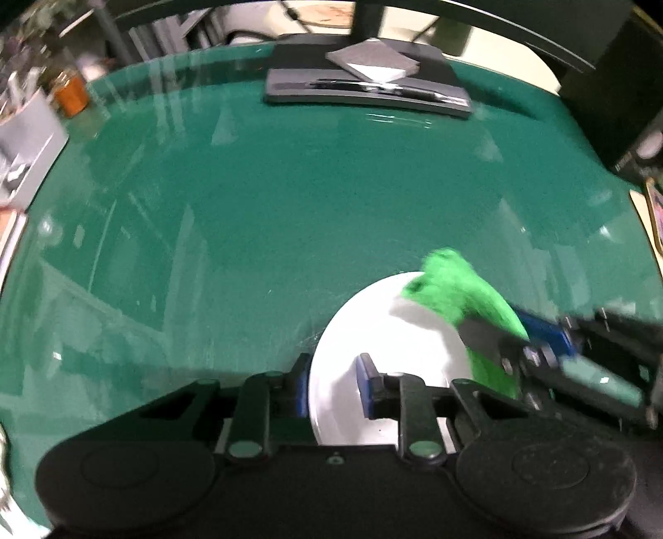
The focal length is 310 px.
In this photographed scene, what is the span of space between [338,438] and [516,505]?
0.100 metres

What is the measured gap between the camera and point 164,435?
0.192 feet

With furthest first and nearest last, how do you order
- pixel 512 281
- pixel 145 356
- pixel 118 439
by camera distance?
pixel 512 281 → pixel 145 356 → pixel 118 439

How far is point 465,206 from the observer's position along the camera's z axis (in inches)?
9.90

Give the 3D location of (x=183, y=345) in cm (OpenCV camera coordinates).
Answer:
(-10.4, 4.2, 18.8)

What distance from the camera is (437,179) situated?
26.0 centimetres

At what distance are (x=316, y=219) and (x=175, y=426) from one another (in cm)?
19.2

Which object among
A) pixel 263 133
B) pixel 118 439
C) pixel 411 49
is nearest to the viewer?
pixel 118 439

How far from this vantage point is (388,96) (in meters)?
0.284

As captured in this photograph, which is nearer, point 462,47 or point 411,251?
point 411,251

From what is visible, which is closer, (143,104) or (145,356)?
(145,356)

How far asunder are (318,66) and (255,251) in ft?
0.807

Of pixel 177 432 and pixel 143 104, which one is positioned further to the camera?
pixel 143 104

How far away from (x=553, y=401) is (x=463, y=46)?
26.17 inches

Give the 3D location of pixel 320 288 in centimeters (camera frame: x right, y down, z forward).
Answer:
(-1.1, 0.3, 21.2)

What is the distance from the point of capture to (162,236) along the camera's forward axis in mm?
217

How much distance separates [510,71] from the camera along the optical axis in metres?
0.465

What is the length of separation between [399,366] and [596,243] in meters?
0.303

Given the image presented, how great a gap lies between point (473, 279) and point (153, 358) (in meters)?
0.210

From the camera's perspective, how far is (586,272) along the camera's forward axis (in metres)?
0.242

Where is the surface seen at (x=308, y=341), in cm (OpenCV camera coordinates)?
(-1.8, 3.7, 19.8)

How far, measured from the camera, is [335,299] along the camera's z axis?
0.689 ft

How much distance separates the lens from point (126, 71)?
319 mm
